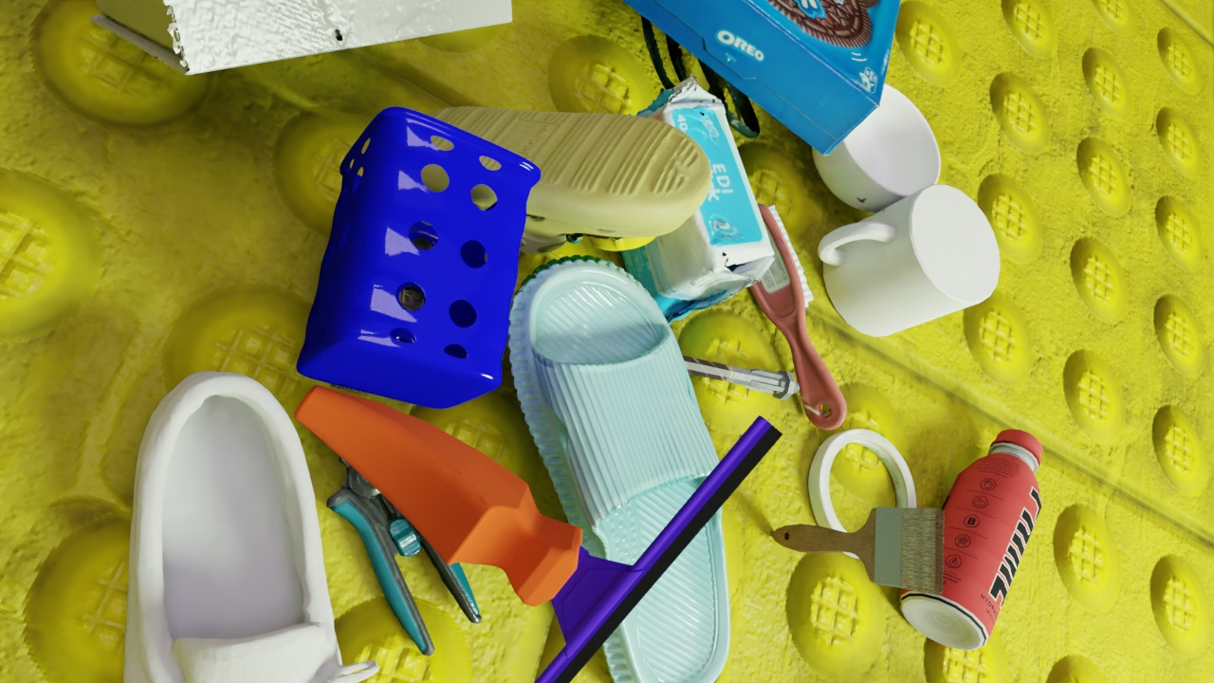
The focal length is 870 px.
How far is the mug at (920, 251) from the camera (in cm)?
65.1
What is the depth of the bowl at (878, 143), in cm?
69.4
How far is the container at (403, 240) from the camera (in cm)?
42.1
